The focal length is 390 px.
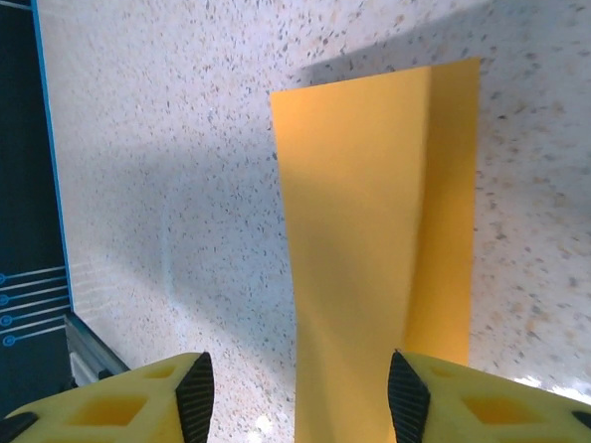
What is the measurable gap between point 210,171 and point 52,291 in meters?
0.58

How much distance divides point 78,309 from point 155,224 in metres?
0.38

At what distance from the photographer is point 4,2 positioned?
604 millimetres

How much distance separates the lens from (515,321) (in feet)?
0.46

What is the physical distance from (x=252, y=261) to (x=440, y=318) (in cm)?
13.4

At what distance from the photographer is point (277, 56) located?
0.21 m

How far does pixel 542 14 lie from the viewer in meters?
0.12

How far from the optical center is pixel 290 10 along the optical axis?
20.4 centimetres

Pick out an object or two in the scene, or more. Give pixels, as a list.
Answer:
- sheet (358, 233)

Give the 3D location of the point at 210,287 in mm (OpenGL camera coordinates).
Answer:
(-66, -51, -301)

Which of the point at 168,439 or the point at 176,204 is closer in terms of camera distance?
the point at 168,439

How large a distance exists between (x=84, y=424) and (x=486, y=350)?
141 millimetres

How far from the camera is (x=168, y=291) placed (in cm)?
35.8

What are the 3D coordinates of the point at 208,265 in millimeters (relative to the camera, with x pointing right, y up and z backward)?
(-67, -34, -298)

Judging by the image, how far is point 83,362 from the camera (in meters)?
0.65

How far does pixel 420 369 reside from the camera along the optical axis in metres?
0.08

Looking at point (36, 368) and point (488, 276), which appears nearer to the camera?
point (488, 276)

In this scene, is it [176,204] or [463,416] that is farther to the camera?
[176,204]
